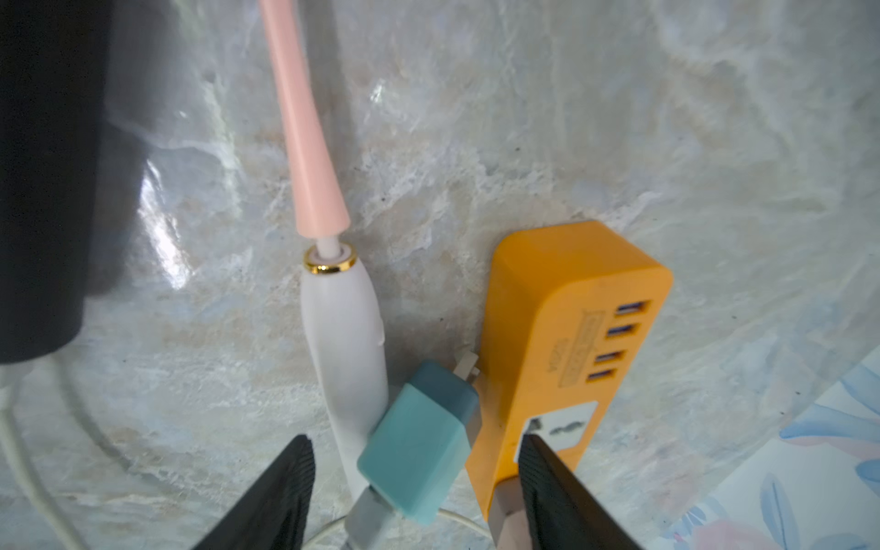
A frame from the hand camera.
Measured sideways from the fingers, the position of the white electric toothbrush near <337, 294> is 2 cm to the left.
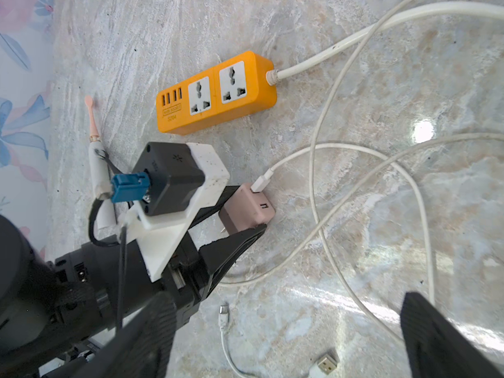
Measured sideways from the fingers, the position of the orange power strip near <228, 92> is 7 cm to the left.
